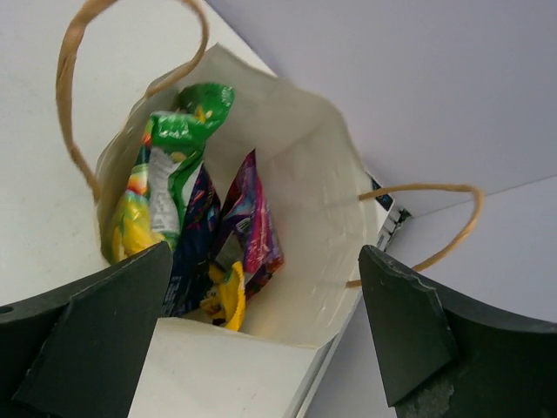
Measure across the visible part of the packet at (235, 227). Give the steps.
Real size ≈ 6.2 cm
Edge pixels: (217, 233), (271, 218)
Apparent size = √((271 − 217)² + (233 − 218)²) = 56 px
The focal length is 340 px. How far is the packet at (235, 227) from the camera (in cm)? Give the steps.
Distance from the camera = focal length × real size / apparent size = 340 × 6.2 / 56 = 37.6 cm
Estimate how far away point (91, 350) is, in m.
0.09
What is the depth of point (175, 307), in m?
0.36
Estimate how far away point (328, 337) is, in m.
0.23
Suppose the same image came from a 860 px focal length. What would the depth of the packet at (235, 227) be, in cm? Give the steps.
Distance from the camera = focal length × real size / apparent size = 860 × 6.2 / 56 = 95.2 cm
